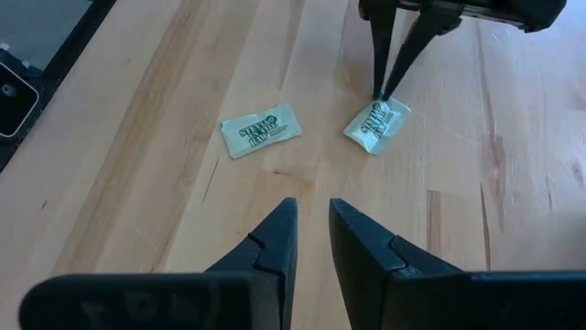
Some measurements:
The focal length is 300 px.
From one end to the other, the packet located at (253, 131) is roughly 2.4 in.
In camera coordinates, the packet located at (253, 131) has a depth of 9.6 in.
